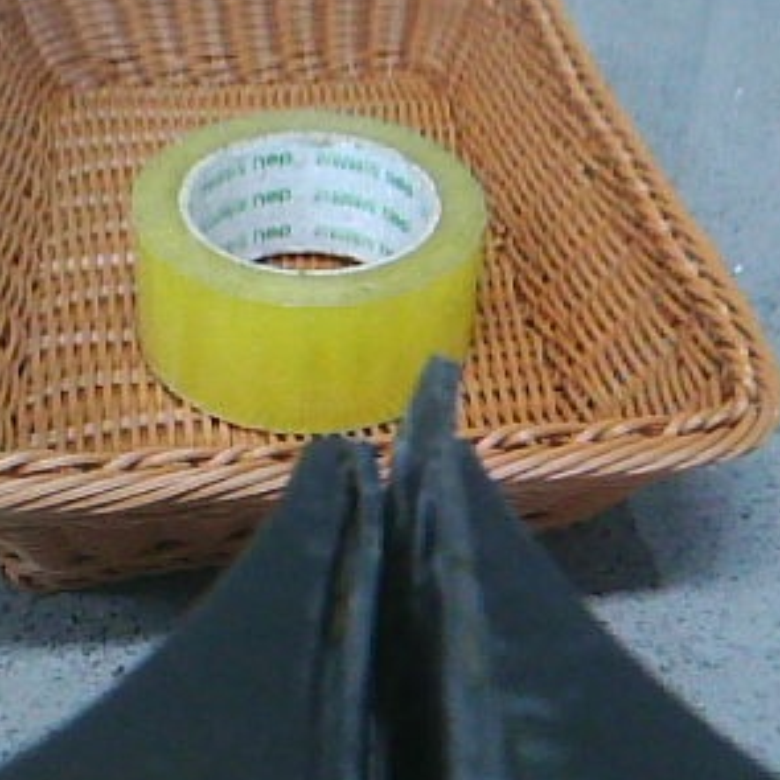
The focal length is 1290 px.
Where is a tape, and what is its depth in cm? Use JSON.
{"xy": [273, 347], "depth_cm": 36.5}
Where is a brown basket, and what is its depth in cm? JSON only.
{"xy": [3, 413], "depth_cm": 38.9}
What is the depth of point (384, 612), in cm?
10.5
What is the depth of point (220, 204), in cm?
42.8
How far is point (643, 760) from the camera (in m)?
0.07
